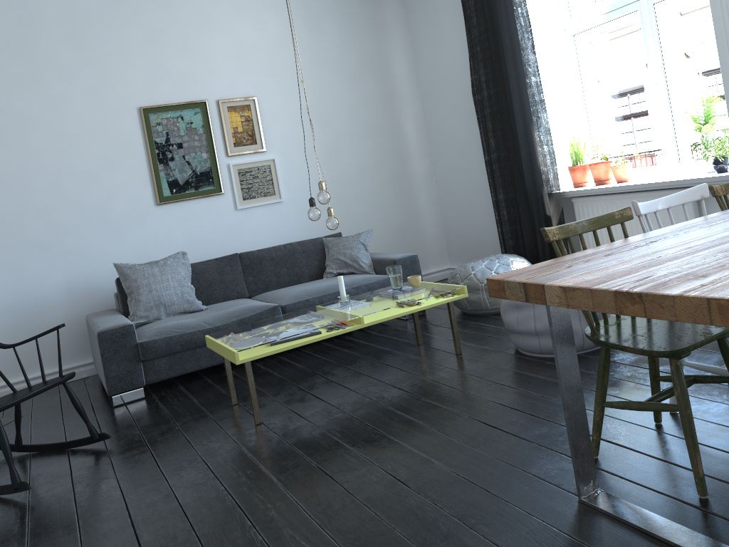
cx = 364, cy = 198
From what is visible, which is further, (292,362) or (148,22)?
(148,22)

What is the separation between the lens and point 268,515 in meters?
2.19

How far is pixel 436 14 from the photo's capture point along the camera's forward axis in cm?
595

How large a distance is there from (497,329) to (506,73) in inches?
83.2

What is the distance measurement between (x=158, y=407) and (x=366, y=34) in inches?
156

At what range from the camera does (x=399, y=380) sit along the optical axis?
11.2 ft

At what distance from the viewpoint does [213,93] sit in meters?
5.42

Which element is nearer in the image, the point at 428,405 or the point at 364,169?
the point at 428,405

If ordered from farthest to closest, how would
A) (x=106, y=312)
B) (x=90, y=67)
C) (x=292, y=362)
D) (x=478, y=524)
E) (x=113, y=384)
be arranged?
1. (x=90, y=67)
2. (x=106, y=312)
3. (x=292, y=362)
4. (x=113, y=384)
5. (x=478, y=524)

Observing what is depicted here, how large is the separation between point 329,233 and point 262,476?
343 cm

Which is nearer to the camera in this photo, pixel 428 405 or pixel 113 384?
pixel 428 405

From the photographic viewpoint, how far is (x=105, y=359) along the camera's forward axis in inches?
151

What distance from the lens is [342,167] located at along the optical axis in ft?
19.5

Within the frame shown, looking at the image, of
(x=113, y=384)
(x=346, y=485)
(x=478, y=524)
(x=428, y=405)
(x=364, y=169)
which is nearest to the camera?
(x=478, y=524)

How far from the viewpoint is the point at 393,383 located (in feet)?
11.1

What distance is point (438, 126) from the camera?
6.23 m

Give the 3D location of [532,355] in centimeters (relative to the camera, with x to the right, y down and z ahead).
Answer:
(92, 86, 345)

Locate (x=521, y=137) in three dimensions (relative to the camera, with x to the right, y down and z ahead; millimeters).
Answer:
(1252, -486, 4999)

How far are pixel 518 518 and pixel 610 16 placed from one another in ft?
13.2

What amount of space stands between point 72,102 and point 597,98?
417 cm

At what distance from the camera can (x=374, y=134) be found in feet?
20.1

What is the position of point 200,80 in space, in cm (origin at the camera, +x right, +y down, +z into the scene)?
(-141, -102, 538)

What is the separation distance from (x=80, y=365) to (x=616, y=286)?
4380mm
